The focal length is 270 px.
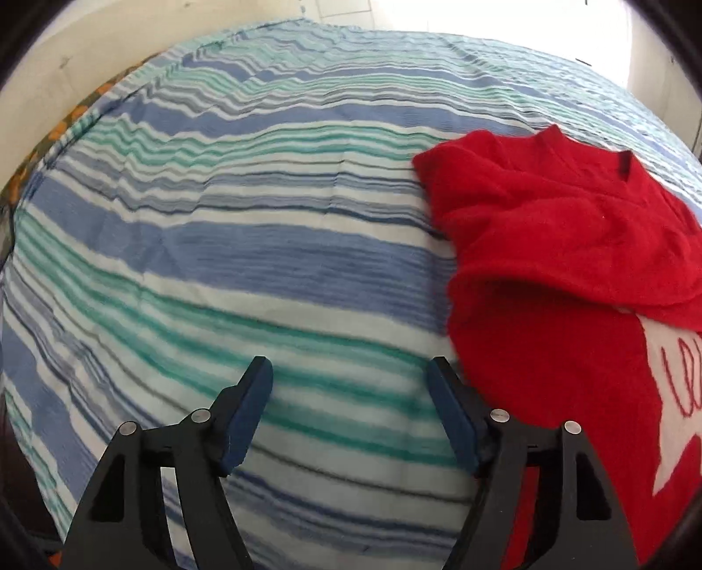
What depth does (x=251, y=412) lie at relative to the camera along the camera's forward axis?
0.276ft

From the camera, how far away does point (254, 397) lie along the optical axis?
88 mm

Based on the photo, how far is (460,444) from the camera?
7.1 centimetres

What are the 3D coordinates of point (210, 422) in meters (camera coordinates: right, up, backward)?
(-0.043, -0.042, -0.067)

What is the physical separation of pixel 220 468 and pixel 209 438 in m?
0.011

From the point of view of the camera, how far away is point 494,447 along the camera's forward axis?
6.0cm

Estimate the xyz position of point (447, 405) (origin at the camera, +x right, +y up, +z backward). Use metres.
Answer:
(0.035, -0.043, -0.086)

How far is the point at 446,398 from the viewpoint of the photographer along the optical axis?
0.287 feet

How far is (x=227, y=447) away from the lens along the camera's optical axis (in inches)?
2.42

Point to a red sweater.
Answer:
[549,281]

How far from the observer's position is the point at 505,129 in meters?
0.191

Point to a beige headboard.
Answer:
[87,57]

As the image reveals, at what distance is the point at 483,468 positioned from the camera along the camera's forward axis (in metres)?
0.057
